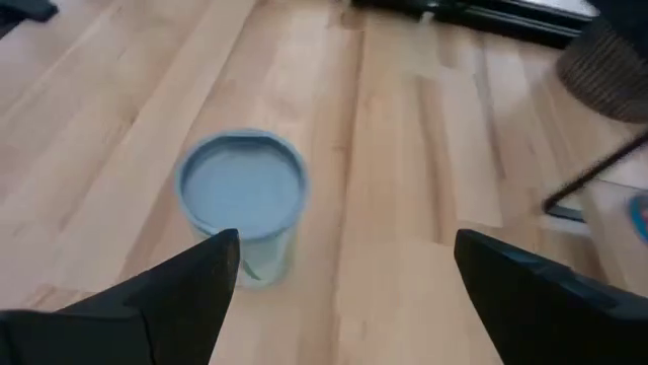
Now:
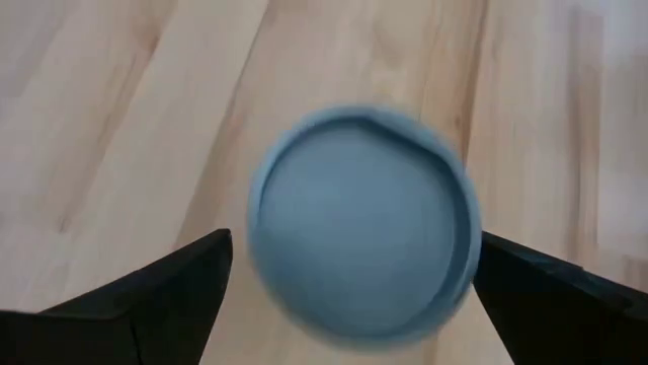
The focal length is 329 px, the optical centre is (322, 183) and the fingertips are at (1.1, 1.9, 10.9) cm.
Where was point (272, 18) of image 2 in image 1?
[213, 99]
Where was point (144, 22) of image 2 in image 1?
[126, 106]
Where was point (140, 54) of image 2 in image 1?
[123, 124]
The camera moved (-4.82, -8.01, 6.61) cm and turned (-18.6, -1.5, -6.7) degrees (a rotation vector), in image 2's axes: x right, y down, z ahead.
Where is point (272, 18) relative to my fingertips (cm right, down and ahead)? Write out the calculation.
Match in image 1: (213, 99)
Lens distortion: small
Corrected for the turn = (213, 99) rotated by (18.6, 1.5, 6.7) degrees = (225, -43)
Shift in y = -43 − 18 = -61 px
Pixels from centre = -43 − 183 = -226 px
Depth = (focal length × move down − pixels from centre × move ahead) / shift = (329 × (-8.01) − (-226) × 6.61) / (-61) = (-2635.29 − (-1493.86)) / (-61) = -1141.43 / (-61) = 18.7 cm
Right of the camera = (x − centre x) × depth / focal length = (272 − 322) × 18.7 / 329 = -2.8 cm
Down from the camera = (y − centre y) × depth / focal length = (18 − 183) × 18.7 / 329 = -9.4 cm
Offset = (right, down, depth) − fingertips = (-2.8, -9.4, 18.7) − (1.1, 1.9, 10.9) = (-3.9, -11.3, 7.8) cm
Would closing now pinch that exact spot? no
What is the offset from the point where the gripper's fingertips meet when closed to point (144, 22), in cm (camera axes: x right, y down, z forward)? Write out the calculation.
Match in image 1: (126, 106)
Lens distortion: small
Corrected for the turn = (126, 106) rotated by (18.6, 1.5, 6.7) degrees = (126, -45)
Shift in y = -45 − 22 = -67 px
Pixels from centre = -45 − 183 = -228 px
Depth = (focal length × move down − pixels from centre × move ahead) / shift = (329 × (-8.01) − (-228) × 6.61) / (-67) = (-2635.29 − (-1507.08)) / (-67) = -1128.21 / (-67) = 16.8 cm
Right of the camera ≈ -9.2 cm
Down from the camera ≈ -8.4 cm
Offset = (right, down, depth) − fingertips = (-9.2, -8.4, 16.8) − (1.1, 1.9, 10.9) = (-10.3, -10.3, 5.9) cm
Would closing now pinch that exact spot? no
